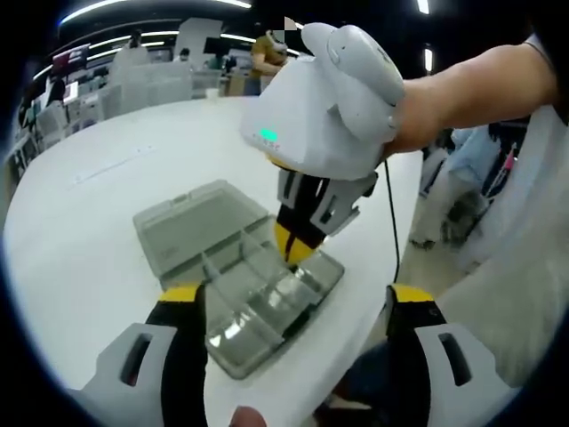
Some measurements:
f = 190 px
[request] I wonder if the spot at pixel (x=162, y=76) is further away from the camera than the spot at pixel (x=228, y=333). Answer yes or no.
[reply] yes
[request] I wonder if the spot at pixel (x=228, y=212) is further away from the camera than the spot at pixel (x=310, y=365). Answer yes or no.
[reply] yes
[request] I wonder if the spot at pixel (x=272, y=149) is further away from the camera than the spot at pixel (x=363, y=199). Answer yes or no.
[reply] no
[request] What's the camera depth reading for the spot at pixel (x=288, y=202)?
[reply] 6.7 inches
